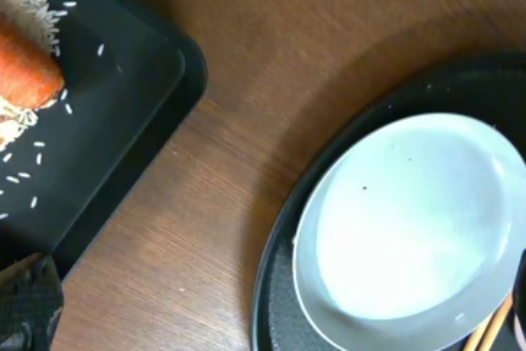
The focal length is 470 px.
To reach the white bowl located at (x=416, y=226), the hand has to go right.
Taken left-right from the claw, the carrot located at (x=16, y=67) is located 5.3 in left.
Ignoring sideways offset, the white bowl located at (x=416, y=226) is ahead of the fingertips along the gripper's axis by 7.9 in.
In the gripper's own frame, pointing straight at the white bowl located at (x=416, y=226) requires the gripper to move down.
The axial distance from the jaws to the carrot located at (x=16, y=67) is 5.6 in.
